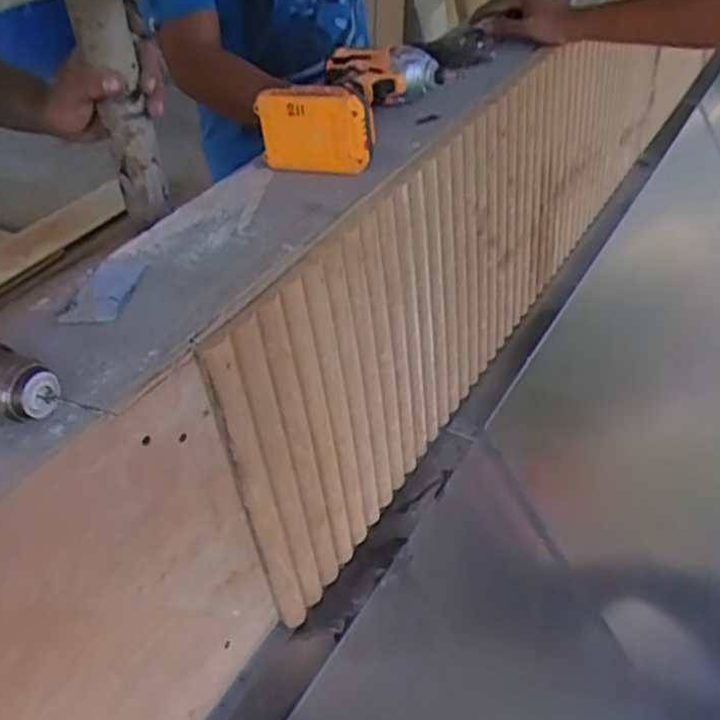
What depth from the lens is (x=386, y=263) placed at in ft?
2.35

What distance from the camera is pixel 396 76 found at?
2.696 feet

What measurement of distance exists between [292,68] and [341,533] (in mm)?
827

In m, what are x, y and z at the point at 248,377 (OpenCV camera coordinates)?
(-0.088, 0.014, 0.593)

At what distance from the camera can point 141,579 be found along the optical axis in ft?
1.85

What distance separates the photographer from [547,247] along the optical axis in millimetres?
1164

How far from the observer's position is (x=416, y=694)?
4.429 ft

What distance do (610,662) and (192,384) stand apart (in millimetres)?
1208

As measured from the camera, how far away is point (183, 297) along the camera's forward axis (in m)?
0.60

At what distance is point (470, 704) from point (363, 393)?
88.5cm

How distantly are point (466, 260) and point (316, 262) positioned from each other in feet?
0.97

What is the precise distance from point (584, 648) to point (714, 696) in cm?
29.7

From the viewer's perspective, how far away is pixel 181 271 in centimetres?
63.4

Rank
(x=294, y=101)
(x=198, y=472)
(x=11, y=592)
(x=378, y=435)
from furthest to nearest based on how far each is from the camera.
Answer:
(x=378, y=435)
(x=294, y=101)
(x=198, y=472)
(x=11, y=592)

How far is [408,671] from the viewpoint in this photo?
135.6cm

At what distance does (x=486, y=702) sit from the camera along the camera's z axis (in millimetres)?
1377

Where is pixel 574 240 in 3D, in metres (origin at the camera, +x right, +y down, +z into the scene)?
(0.366, -0.203, 1.264)

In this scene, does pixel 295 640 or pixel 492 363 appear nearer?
pixel 295 640

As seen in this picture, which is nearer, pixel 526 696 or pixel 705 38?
pixel 705 38

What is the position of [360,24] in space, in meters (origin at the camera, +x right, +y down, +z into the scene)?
(0.000, -0.536, 1.192)

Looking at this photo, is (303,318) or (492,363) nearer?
(303,318)

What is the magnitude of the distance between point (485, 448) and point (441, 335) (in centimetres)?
16.7

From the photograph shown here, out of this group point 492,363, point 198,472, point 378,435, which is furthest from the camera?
point 492,363
